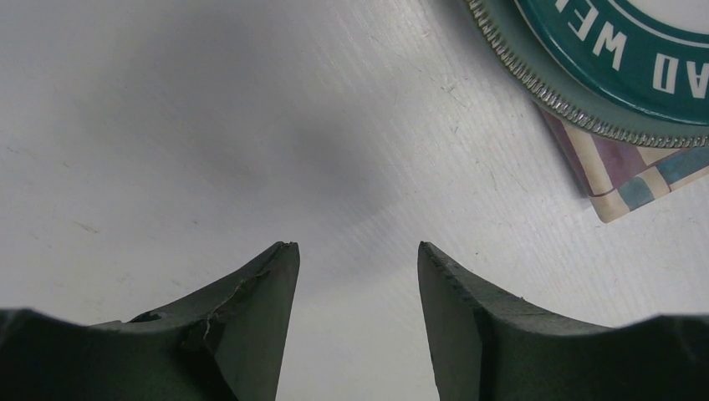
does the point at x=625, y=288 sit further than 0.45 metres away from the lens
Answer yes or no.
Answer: No
